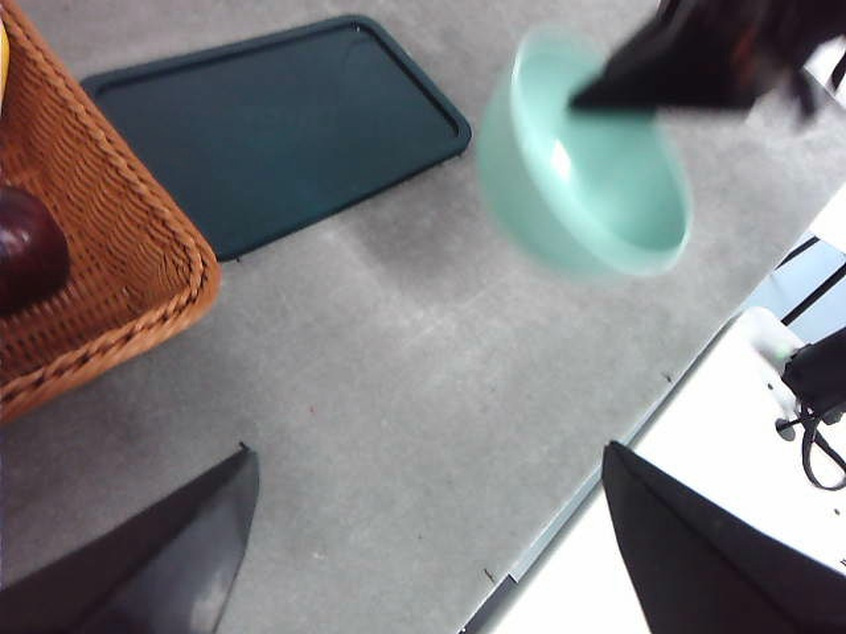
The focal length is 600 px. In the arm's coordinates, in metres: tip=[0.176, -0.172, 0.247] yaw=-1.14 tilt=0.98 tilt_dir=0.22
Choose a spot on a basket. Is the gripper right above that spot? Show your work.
Basket: at (93, 264)
Where the gripper would land: (300, 618)
Gap right in the image ~ -0.142 m
Gap up in the image ~ 0.175 m
Image right, in the arm's axes = (cos(yaw), sin(yaw)) = (cos(-1.14), sin(-1.14)) = (0.418, -0.909)
Image up, in the arm's axes = (-sin(yaw), cos(yaw)) = (0.909, 0.418)
Move = gap right * image right + gap up * image up = -0.142 * (0.418, -0.909) + 0.175 * (0.909, 0.418) = (0.100, 0.202) m
Goal = tip + move = (0.176, -0.172) + (0.100, 0.202) = (0.276, 0.030) m
Distance to move = sqrt(0.100**2 + 0.202**2) = 0.225 m
Lined up (within 0.02 m)? 0.225 >= 0.02, so no
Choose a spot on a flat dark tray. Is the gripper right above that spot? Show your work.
Flat dark tray: at (279, 126)
Where the gripper would land: (300, 618)
Gap right in the image ~ -0.058 m
Gap up in the image ~ 0.327 m
Image right, in the arm's axes = (cos(yaw), sin(yaw)) = (cos(-1.14), sin(-1.14)) = (0.418, -0.909)
Image up, in the arm's axes = (-sin(yaw), cos(yaw)) = (0.909, 0.418)
Move = gap right * image right + gap up * image up = -0.058 * (0.418, -0.909) + 0.327 * (0.909, 0.418) = (0.273, 0.189) m
Goal = tip + move = (0.176, -0.172) + (0.273, 0.189) = (0.449, 0.017) m
Distance to move = sqrt(0.273**2 + 0.189**2) = 0.332 m
Lined up (within 0.02 m)? 0.332 >= 0.02, so no
